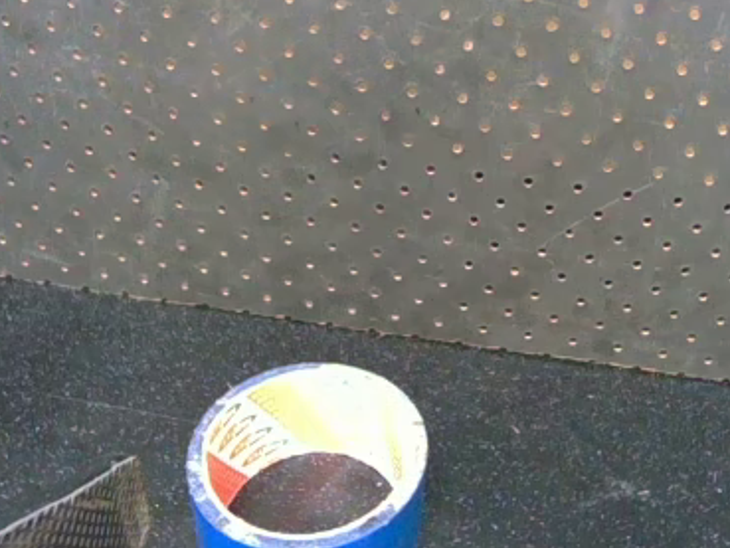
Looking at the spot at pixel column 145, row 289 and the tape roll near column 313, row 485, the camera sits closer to the tape roll near column 313, row 485.
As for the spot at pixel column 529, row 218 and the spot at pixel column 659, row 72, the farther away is the spot at pixel column 529, row 218.
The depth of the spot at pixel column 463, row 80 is 32.4 cm.
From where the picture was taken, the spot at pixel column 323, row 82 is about 34.2 cm away.
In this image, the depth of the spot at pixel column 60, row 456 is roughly 31.3 cm.
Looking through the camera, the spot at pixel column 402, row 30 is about 32.1 cm away.
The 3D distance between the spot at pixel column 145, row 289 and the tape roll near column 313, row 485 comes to 19.3 cm.
